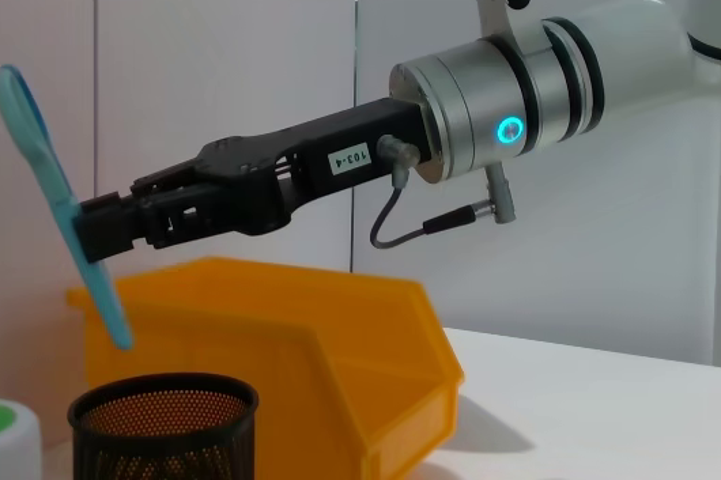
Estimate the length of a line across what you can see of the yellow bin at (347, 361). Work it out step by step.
Actual span: about 23.5 cm
Opposite edges: (86, 349), (456, 395)
Span in the image = sqrt((456 - 86)^2 + (395 - 349)^2) = 373 px
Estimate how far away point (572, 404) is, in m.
0.683
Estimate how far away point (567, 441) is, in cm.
60.7
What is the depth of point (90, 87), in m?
0.591
